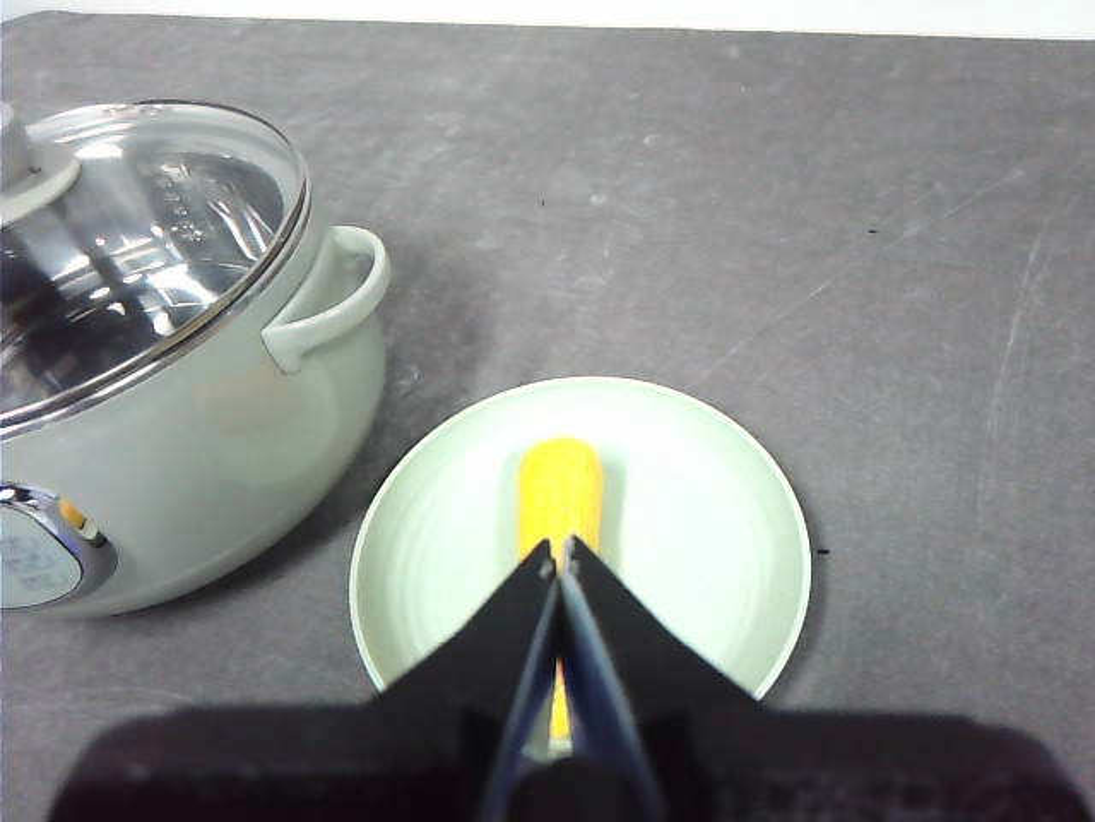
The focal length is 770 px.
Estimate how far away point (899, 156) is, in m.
0.544
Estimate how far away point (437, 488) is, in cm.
38.3
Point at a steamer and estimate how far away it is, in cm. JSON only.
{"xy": [187, 446], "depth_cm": 30.0}
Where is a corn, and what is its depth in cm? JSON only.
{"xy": [562, 488], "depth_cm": 34.0}
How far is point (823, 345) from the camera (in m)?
0.433
